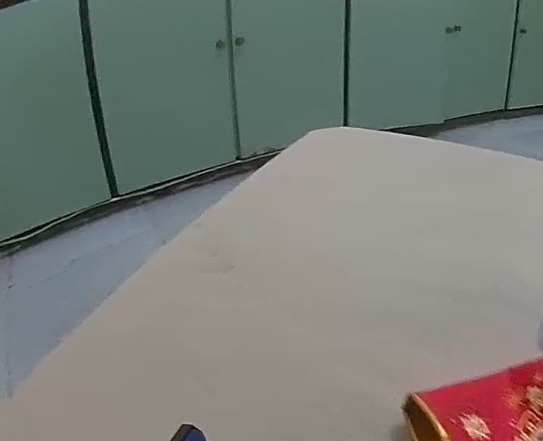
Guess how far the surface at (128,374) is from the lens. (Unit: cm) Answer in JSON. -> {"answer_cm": 21.6}
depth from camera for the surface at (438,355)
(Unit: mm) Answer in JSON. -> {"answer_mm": 203}
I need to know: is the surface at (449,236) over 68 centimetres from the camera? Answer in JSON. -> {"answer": false}
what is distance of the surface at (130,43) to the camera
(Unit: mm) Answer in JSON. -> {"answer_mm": 1292}
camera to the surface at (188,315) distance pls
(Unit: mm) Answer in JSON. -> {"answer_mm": 249}
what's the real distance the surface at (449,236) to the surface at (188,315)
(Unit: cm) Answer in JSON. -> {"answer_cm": 17.2}
